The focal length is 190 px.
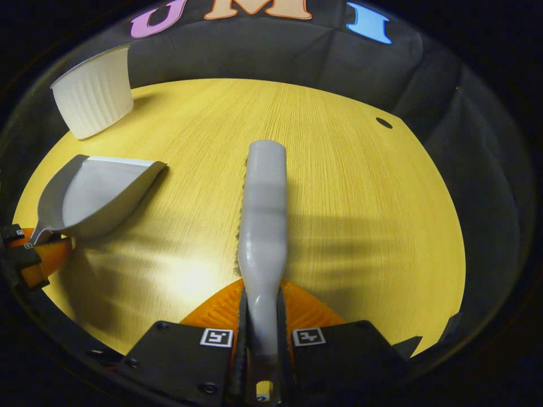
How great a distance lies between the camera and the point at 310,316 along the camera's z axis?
0.084 m

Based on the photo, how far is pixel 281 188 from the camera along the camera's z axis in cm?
13.1

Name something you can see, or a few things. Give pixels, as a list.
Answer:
- bench (352, 187)

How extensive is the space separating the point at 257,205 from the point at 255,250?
1.29 inches

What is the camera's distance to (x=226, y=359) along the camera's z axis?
45 mm

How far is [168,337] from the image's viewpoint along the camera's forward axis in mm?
51

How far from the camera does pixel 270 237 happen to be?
11.3 cm

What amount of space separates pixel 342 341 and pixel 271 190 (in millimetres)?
111

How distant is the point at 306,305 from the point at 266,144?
0.136m

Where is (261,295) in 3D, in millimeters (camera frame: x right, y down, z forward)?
(-5, 61, 97)

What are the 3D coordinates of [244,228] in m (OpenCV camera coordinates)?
(-0.017, 0.018, 0.115)

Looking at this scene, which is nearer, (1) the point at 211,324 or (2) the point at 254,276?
(1) the point at 211,324

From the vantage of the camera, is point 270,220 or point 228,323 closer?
point 228,323

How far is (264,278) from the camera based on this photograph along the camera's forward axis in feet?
0.332

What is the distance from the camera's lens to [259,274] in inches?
4.02

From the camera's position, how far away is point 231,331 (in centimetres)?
6.3
